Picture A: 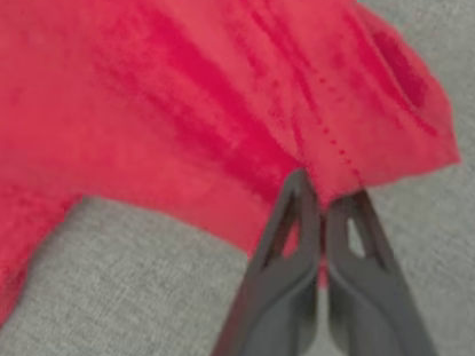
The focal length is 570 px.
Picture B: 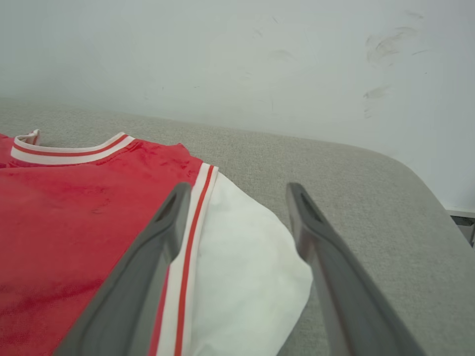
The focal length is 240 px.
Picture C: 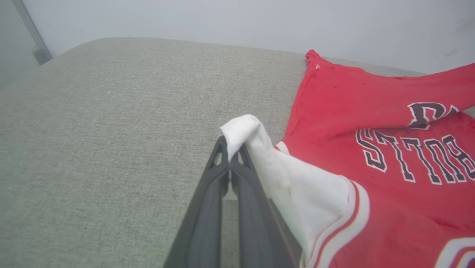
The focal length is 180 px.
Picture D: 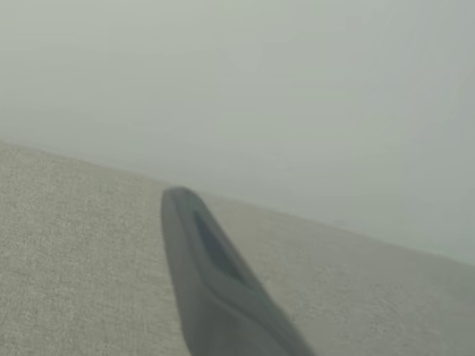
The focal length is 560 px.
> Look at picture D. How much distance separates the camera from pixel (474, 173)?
78.1 cm
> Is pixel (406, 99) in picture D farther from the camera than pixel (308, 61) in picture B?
yes
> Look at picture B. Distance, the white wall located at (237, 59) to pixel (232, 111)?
11.0 cm
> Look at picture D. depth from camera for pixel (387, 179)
76.5 cm
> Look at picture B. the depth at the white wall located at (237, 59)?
46.4 cm
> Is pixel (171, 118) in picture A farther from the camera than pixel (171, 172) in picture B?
no
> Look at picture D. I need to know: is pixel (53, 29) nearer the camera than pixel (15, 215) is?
no
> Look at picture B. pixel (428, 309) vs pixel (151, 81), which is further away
pixel (151, 81)
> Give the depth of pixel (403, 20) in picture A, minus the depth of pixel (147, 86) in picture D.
-45.3 cm
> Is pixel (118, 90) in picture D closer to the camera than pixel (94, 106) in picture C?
no
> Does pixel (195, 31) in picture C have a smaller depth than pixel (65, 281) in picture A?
no
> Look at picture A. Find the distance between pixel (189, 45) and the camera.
16.0 cm
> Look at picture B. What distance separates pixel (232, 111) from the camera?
53.7 cm
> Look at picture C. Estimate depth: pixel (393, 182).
18.0 cm
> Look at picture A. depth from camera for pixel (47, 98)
17.5 cm
